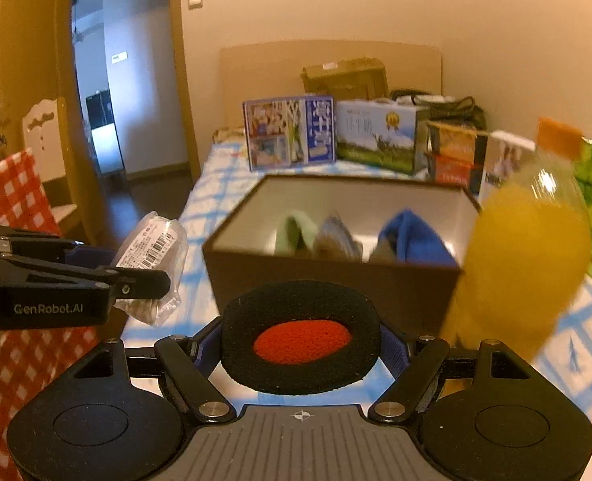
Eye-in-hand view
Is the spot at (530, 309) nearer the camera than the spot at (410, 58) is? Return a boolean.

True

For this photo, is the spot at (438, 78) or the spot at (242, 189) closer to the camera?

The spot at (242, 189).

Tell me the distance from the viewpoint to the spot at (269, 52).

140 centimeters.

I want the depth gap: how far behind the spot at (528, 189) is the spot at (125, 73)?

208 centimeters.

